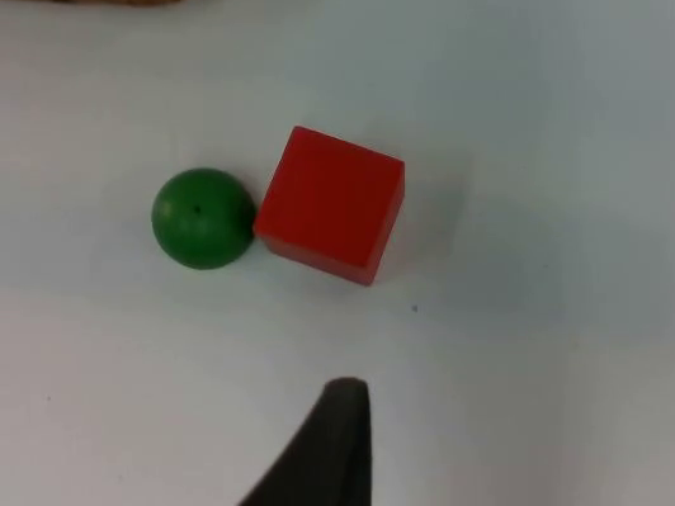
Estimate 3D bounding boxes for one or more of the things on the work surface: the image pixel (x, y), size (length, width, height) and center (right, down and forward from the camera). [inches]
1. green ball: [202, 218], [1.6, 1.6, 1.6], [-2.2, -0.5, 13.7] in

